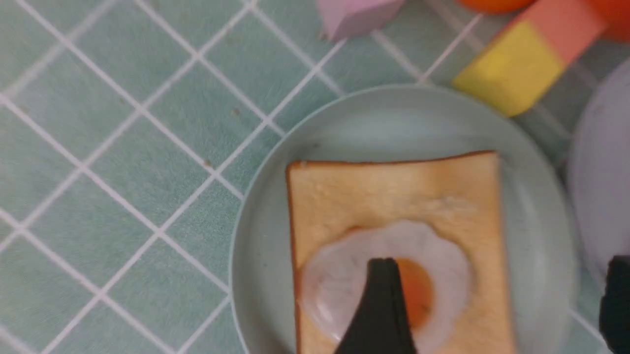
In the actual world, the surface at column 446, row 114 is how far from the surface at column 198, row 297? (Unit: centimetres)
around 16.6 centimetres
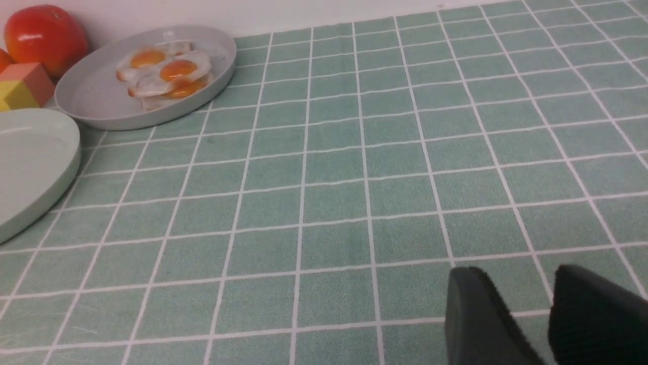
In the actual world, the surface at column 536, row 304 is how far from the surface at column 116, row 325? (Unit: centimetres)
around 24.7 centimetres
